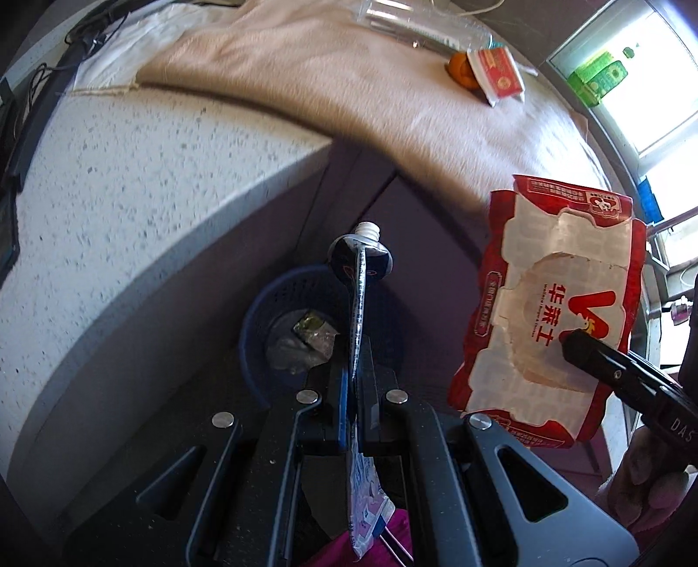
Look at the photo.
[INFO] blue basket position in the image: (257, 314)
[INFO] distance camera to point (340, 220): 0.383 metres
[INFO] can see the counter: Yes
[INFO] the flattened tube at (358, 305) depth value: 0.104 metres
